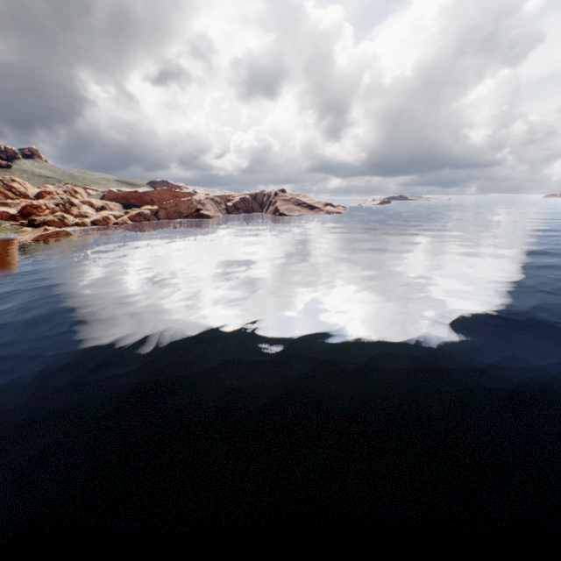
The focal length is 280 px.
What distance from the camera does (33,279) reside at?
31.7 m

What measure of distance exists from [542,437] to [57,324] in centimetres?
2740

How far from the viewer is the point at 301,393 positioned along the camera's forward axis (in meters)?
12.6

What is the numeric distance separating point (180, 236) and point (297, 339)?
52.8 m

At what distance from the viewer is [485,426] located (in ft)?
34.8

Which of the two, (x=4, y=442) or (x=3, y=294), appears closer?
(x=4, y=442)

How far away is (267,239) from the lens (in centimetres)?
5478

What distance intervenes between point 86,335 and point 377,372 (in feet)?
59.6

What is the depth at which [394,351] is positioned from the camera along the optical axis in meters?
15.7

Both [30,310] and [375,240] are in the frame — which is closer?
[30,310]

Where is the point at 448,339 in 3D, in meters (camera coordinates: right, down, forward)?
(10.05, 3.54, 16.80)

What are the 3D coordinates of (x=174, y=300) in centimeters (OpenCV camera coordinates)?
(-913, 170, 2423)

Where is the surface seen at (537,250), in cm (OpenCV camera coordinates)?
(3640, -428, 3969)

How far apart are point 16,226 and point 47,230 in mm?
16109

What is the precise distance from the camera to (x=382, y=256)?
38.4 metres

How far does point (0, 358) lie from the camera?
1591 centimetres

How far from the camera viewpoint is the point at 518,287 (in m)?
25.1

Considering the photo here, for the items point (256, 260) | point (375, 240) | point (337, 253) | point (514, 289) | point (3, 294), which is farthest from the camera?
point (375, 240)

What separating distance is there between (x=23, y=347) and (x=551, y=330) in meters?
32.6

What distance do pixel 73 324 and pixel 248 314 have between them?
12.5m

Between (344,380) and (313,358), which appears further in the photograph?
(313,358)

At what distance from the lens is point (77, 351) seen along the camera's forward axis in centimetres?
1641

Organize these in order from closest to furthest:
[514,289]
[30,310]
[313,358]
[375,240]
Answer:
[313,358], [30,310], [514,289], [375,240]
